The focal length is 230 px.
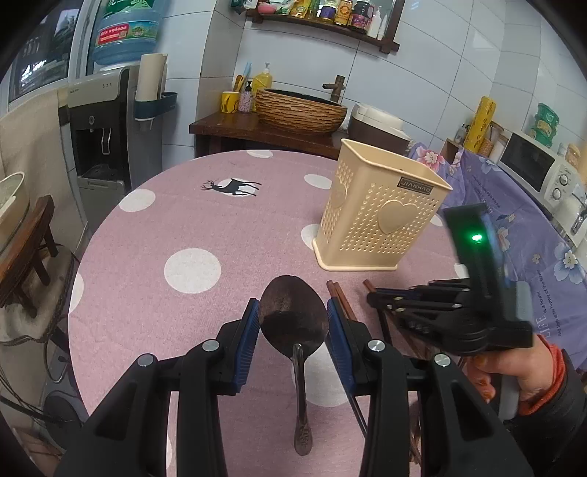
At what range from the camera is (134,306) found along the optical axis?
0.19 m

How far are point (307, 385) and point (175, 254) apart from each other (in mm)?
215

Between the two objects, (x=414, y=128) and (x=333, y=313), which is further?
(x=414, y=128)

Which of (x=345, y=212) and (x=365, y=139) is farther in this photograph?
(x=365, y=139)

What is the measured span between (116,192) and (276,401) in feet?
2.84

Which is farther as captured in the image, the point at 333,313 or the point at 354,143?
the point at 354,143

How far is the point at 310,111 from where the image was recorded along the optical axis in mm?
685

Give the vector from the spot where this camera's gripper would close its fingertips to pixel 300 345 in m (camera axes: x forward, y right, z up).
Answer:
(-0.028, 0.003, -0.014)

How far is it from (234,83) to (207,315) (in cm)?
117.6

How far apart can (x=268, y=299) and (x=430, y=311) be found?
0.399ft

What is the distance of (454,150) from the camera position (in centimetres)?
98.3

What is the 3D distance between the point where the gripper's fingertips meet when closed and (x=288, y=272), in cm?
14.8

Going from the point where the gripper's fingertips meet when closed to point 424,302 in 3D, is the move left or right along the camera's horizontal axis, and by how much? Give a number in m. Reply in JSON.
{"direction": "right", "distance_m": 0.107}

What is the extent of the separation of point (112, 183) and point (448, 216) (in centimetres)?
93.3

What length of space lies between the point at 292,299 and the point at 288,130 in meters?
0.80

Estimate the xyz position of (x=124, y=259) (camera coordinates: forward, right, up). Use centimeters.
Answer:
(22.7, -21.6, -1.7)

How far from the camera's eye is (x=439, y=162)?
2.334 ft

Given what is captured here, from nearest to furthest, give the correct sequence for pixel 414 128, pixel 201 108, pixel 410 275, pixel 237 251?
pixel 237 251, pixel 410 275, pixel 201 108, pixel 414 128

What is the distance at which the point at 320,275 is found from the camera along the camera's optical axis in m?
0.29

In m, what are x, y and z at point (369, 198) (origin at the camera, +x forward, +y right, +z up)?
(0.220, 0.078, 0.049)

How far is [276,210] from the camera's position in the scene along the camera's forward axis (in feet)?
1.22

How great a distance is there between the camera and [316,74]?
900 mm

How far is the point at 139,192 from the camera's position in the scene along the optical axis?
1.080 ft

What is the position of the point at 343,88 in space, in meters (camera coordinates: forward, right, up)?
(0.944, 0.258, 0.819)

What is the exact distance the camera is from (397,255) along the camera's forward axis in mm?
302

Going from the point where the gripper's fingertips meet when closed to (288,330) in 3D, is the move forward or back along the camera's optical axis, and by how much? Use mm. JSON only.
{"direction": "back", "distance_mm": 27}

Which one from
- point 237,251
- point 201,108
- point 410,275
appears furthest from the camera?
point 201,108
